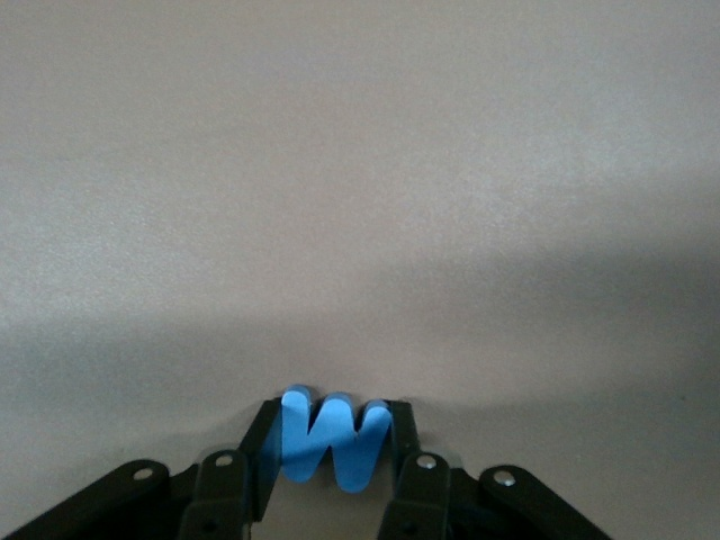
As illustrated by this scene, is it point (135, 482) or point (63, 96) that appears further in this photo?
point (63, 96)

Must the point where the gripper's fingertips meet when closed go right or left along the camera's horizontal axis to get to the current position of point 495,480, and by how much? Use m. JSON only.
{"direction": "right", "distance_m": 0.043}

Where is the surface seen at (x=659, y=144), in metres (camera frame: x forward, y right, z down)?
(0.162, 0.111, -0.049)

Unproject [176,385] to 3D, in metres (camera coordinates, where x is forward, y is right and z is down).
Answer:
(0.156, -0.067, 0.040)

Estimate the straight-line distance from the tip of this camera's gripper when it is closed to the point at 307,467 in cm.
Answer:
1.8

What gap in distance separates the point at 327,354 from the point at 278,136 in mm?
81

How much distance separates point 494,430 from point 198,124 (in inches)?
6.10

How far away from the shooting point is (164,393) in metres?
0.156

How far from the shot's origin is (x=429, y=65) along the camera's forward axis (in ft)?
0.522

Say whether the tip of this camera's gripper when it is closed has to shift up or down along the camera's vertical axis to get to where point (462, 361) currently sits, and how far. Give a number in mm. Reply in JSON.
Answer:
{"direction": "up", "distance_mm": 30}

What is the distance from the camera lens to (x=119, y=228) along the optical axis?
15.5 centimetres

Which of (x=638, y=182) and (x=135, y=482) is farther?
(x=638, y=182)

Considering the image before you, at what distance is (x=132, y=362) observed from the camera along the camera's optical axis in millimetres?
155

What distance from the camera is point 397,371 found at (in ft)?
0.521

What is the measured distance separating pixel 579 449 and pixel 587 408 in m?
0.015

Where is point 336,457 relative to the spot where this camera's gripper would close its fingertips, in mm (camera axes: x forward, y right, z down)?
(-15, 1, 0)

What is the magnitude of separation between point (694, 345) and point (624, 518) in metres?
0.070

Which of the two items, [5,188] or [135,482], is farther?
[5,188]

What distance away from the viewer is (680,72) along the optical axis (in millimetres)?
162

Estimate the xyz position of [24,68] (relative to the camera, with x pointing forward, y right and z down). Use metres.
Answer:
(0.154, -0.120, -0.073)

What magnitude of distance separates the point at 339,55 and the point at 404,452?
137 millimetres

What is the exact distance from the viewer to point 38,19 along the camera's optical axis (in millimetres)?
154

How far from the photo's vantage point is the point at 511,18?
0.525ft

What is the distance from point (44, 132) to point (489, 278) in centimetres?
16.9

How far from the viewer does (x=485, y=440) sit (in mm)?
160
